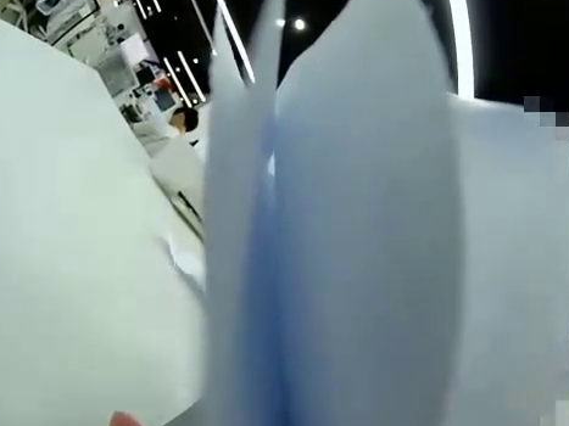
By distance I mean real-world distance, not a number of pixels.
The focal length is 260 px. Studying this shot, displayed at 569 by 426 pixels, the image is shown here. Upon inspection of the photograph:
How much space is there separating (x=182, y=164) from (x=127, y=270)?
574 mm

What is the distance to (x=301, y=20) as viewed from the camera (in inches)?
94.01

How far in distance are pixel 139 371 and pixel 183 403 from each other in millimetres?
32

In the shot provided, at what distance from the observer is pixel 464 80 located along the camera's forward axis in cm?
134.2

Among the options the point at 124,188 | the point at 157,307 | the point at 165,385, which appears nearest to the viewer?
the point at 165,385

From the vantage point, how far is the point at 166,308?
0.654 feet

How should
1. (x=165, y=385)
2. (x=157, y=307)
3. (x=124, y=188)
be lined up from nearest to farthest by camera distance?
(x=165, y=385), (x=157, y=307), (x=124, y=188)

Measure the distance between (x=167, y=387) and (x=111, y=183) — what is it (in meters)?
0.26

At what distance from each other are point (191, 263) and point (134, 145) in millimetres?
496

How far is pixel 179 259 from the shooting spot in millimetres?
368

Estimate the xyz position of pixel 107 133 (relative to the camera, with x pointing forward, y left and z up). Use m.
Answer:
(0.400, 0.353, 0.155)

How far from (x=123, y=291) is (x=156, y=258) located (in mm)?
127

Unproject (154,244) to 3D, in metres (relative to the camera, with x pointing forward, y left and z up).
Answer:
(0.300, 0.169, -0.039)

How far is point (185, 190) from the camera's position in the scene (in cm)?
77.1

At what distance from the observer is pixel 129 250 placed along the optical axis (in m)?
0.21

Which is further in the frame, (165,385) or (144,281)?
(144,281)

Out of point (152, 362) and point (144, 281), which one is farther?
point (144, 281)

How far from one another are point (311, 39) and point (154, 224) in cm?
311.7

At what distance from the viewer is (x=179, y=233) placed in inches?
20.61

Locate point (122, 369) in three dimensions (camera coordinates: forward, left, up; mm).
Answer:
(90, 83, -75)

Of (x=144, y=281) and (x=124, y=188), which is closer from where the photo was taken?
(x=144, y=281)

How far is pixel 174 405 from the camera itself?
0.332 feet

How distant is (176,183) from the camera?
28.82 inches
